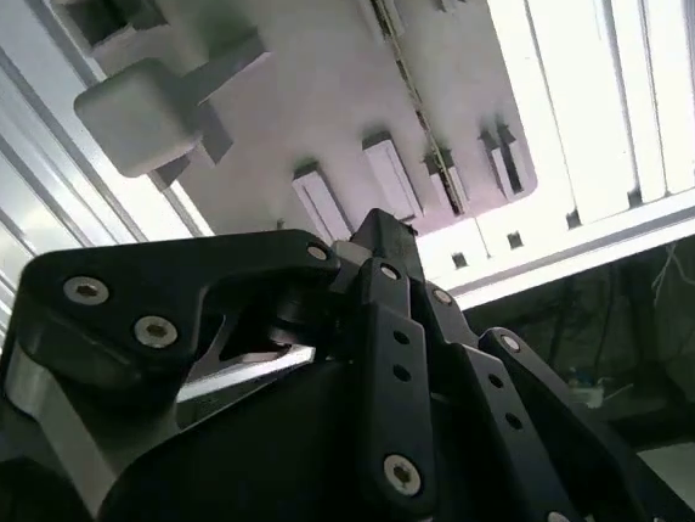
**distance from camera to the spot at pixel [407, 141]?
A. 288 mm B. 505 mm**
A.

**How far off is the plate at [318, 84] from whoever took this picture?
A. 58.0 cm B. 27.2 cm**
B.

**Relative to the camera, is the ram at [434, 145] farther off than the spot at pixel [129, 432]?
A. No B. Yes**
B.

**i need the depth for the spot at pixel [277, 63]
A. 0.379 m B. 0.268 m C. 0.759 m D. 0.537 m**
B.

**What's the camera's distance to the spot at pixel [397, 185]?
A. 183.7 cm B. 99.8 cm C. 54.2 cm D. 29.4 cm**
D.

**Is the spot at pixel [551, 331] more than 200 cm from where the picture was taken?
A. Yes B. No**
B.

